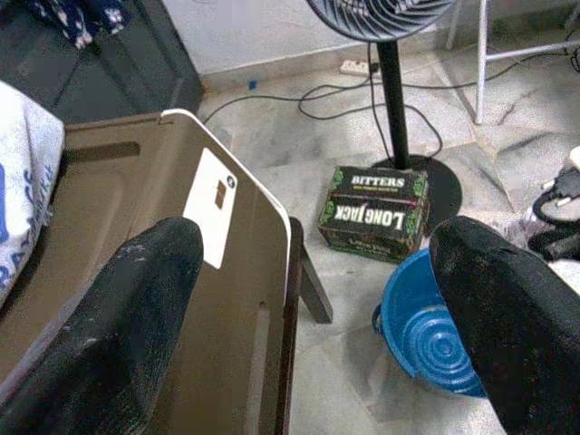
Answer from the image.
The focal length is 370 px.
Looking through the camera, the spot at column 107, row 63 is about 92.0 centimetres away.
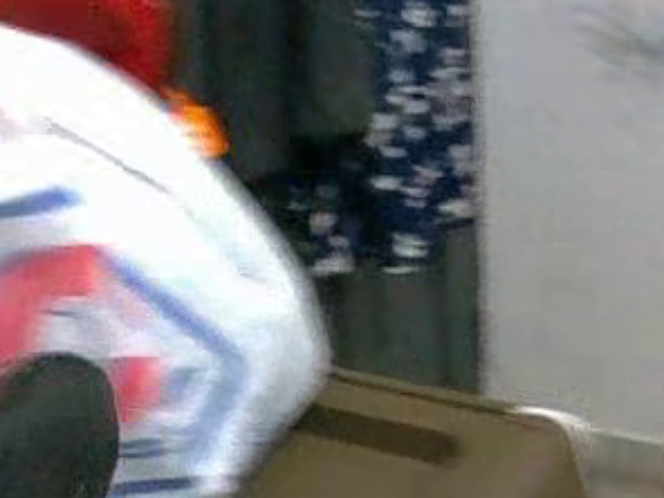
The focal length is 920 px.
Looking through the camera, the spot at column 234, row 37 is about 90.0 centimetres away.
